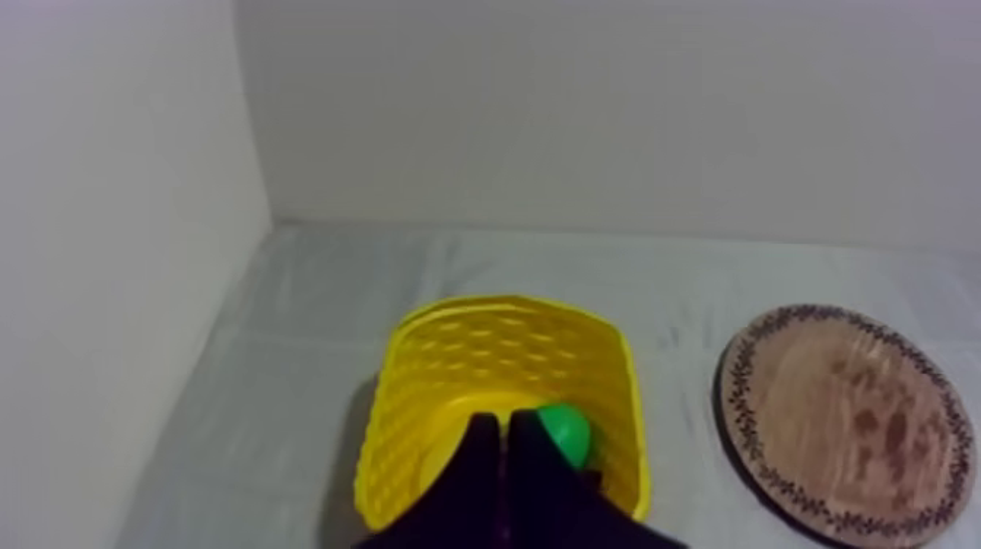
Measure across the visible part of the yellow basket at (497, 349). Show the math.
Actual span ≈ 18.8 cm
Opposite edges: (369, 415), (640, 405)
Span in pixels = √((640 − 369)² + (415 − 405)²) = 271 px
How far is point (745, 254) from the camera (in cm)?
66.8
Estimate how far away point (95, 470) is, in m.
0.364
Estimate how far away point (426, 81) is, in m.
0.613
